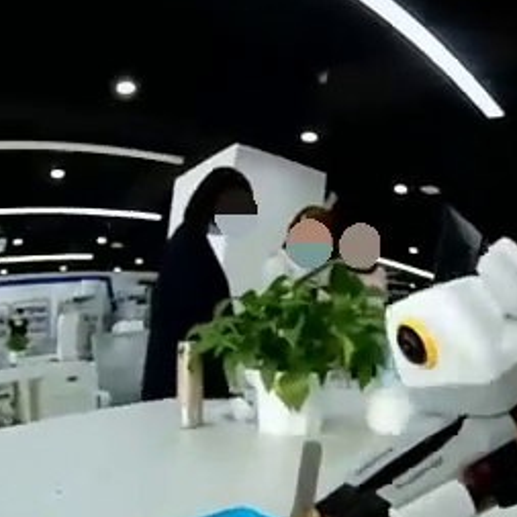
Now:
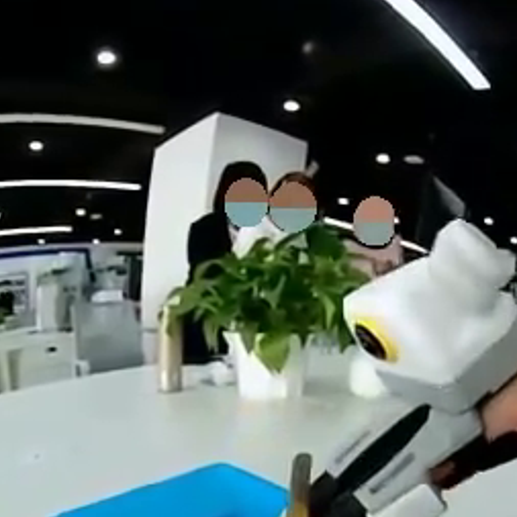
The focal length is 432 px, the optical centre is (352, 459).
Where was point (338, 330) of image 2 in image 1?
[356, 367]
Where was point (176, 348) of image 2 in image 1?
[197, 383]
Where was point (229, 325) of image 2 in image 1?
[249, 363]
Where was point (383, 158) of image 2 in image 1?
[400, 189]
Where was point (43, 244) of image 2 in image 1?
[65, 271]
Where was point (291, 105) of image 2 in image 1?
[308, 136]
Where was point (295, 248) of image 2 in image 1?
[313, 286]
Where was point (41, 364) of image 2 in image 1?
[62, 394]
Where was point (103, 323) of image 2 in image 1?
[123, 354]
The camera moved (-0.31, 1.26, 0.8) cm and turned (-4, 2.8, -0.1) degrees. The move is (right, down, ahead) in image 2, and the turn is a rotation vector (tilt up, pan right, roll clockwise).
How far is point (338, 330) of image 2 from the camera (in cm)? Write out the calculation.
Match in image 1: (356, 367)
Lens distortion: small
Without the rotation = (356, 367) rotated by (4, -2.8, 0.1) degrees = (335, 335)
Disparity in y = 335 - 330 = 5 px, too small to triangulate
Estimated depth ≈ 74.2 cm
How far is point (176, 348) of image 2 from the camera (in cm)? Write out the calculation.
Match in image 1: (197, 383)
Lens distortion: too large to triangulate
Estimated depth ≈ 82.3 cm
